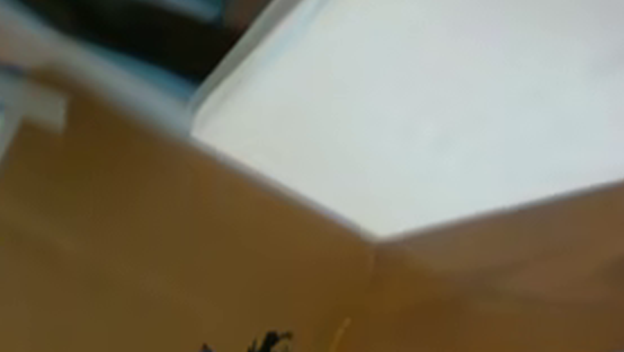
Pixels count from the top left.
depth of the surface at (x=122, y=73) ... 110.7 centimetres
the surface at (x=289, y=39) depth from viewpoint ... 76.0 centimetres
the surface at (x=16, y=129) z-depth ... 102.4 centimetres
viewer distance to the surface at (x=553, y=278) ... 79.3 centimetres
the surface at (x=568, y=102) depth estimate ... 68.3 centimetres
